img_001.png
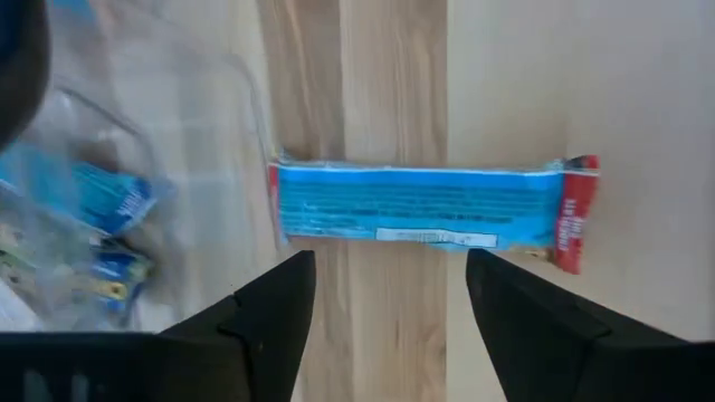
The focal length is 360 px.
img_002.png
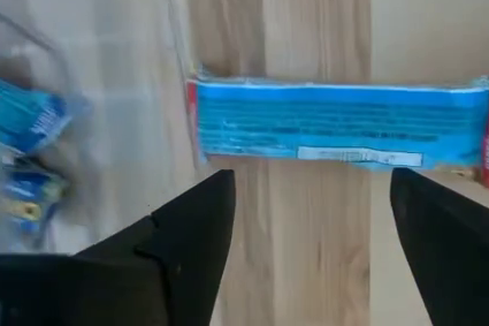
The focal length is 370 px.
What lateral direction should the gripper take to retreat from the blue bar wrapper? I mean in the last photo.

right

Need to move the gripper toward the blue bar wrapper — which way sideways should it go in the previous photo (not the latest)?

left

